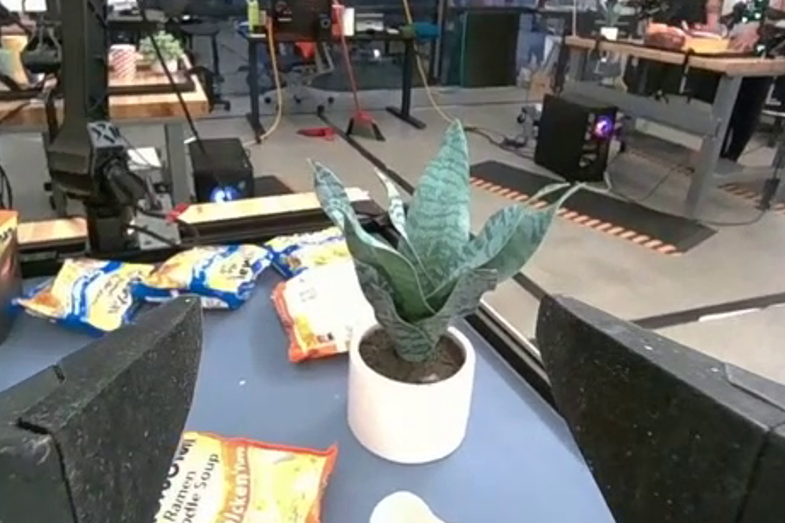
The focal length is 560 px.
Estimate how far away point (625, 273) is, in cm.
233.2
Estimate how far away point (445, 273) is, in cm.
40.3
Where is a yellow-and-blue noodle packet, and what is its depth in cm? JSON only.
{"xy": [215, 273], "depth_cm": 62.4}
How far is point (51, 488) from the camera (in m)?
0.058
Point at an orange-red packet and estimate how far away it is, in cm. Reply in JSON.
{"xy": [244, 488], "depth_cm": 35.9}
